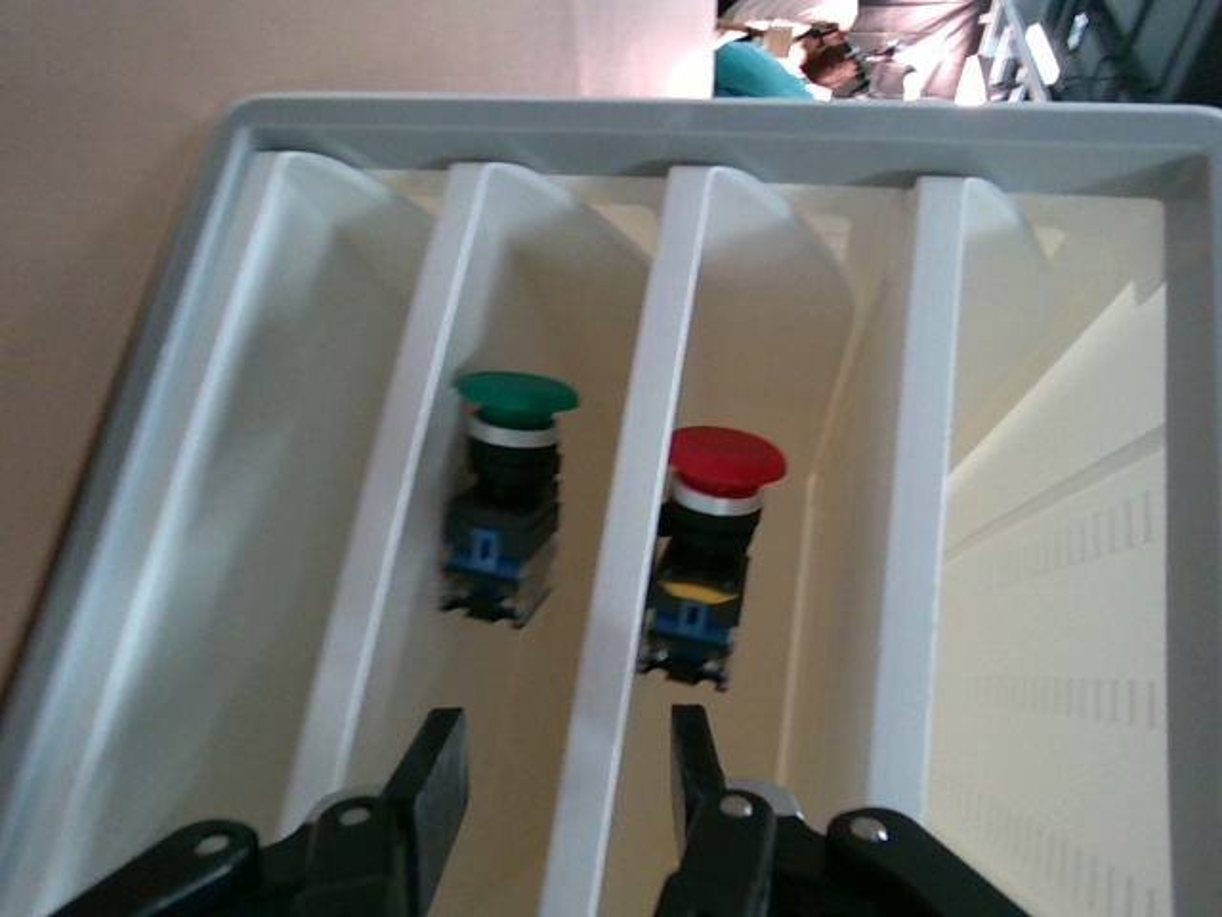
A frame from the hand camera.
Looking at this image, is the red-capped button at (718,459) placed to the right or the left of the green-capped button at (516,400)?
right
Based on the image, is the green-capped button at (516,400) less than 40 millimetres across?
yes
